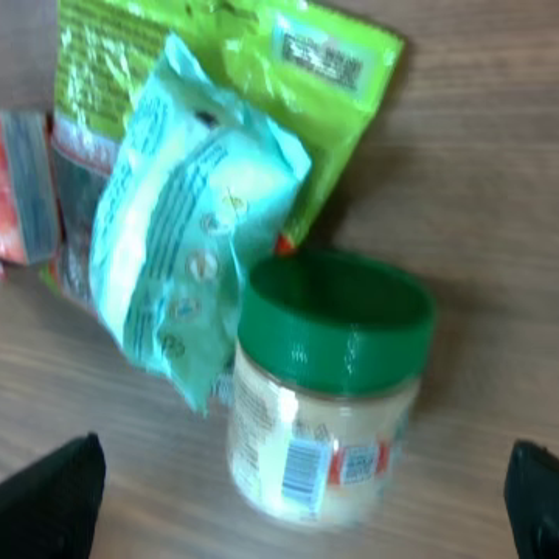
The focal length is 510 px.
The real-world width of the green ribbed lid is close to 63 millimeters.
